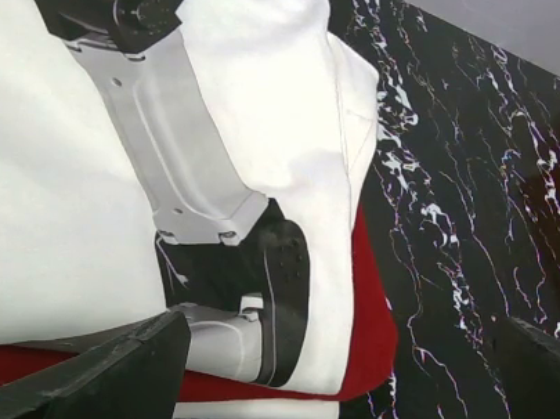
aligned with the white shirt at (x=0, y=174) within 5 cm?
no
In the direction the gripper is pointing, how far off is the white shirt at (x=0, y=174)? (Unit: centimetres)
approx. 5 cm
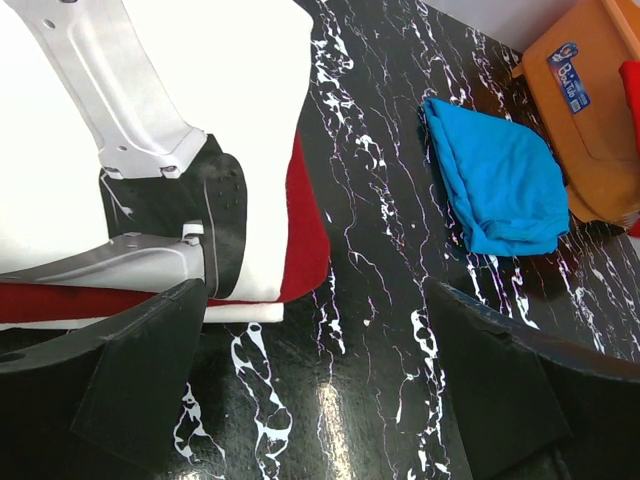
In the direction the gripper is pointing, how far off is the blue t-shirt at (x=500, y=180)? (Unit: centimetres)
approx. 28 cm
